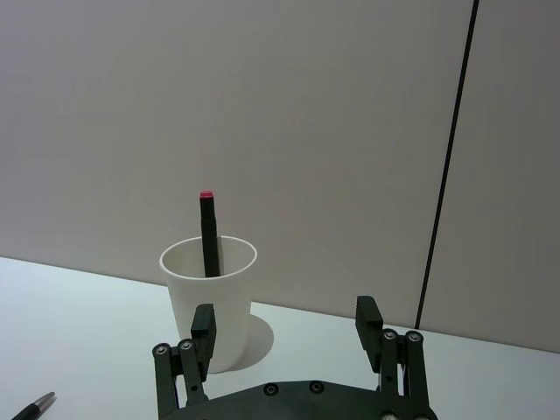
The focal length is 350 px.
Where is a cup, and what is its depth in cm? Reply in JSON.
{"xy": [181, 262], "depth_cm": 34.4}
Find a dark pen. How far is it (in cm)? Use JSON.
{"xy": [39, 406], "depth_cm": 29.3}
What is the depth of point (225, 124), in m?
0.37
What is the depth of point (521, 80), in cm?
28.5
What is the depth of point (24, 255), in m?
0.54
